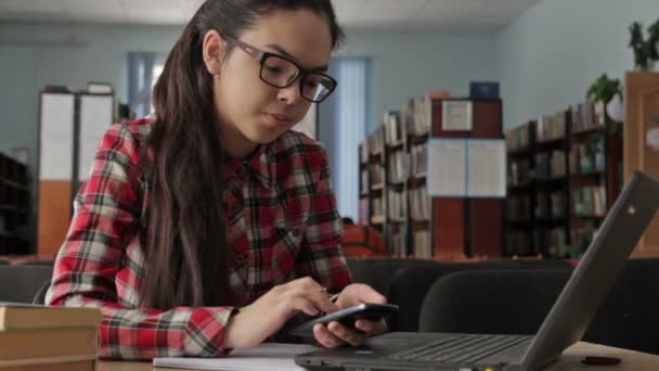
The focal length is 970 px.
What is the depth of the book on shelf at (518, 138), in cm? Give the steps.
Endpoints: (531, 123), (508, 150)
Actual size ≈ 40.6 cm
Size in pixels = √((531 - 508)² + (150 - 123)²) = 35 px
Distance from the camera = focal length · actual size / size in pixels = 970 · 40.6 / 35 = 1125.2 cm
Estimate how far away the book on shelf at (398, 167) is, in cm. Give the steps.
Endpoints: (398, 150), (398, 183)
Actual size ≈ 34.6 cm
Size in pixels = 183 - 150 = 33 px
Distance from the camera = focal length · actual size / size in pixels = 970 · 34.6 / 33 = 1017.0 cm
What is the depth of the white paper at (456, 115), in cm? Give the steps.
Endpoints: (441, 115), (472, 115)
Actual size ≈ 24.5 cm
Size in pixels = 472 - 441 = 31 px
Distance from the camera = focal length · actual size / size in pixels = 970 · 24.5 / 31 = 766.6 cm
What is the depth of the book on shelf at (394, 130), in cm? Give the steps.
Endpoints: (394, 110), (394, 146)
Actual size ≈ 37.8 cm
Size in pixels = 146 - 110 = 36 px
Distance from the camera = focal length · actual size / size in pixels = 970 · 37.8 / 36 = 1018.5 cm
